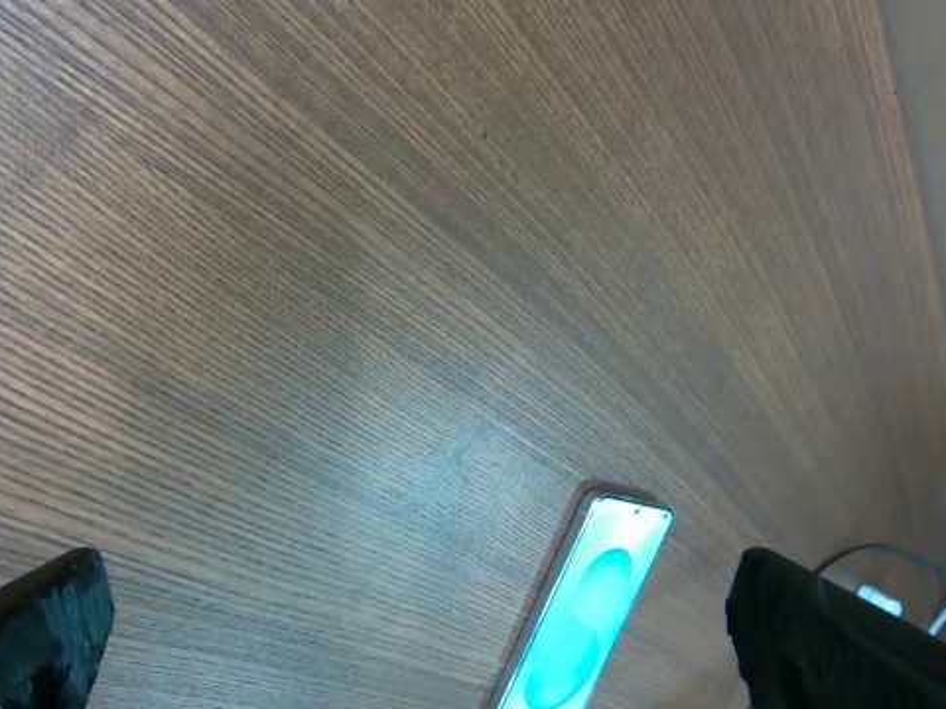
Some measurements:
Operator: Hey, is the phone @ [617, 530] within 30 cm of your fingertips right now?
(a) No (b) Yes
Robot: b
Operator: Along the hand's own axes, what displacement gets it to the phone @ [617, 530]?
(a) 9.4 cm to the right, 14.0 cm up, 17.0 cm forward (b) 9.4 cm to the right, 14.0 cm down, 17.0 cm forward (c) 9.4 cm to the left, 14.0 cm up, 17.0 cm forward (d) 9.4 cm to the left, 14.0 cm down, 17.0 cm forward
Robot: b
